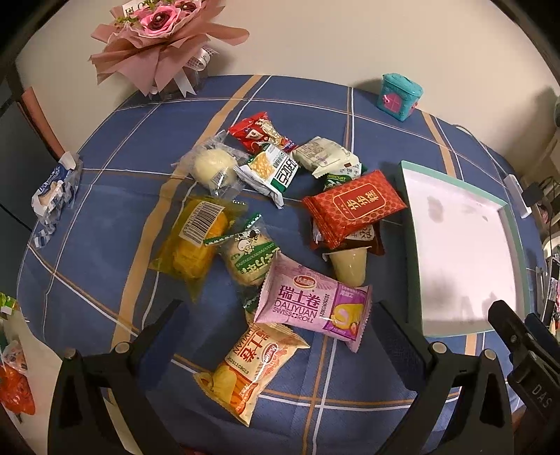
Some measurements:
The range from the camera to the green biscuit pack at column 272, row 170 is 229 mm.
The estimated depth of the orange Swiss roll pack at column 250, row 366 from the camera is 142 mm.
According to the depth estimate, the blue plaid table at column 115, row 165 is 290 mm from the camera.
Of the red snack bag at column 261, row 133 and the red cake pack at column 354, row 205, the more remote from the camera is the red snack bag.
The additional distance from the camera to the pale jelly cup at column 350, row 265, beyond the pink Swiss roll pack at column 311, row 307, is 28 mm.
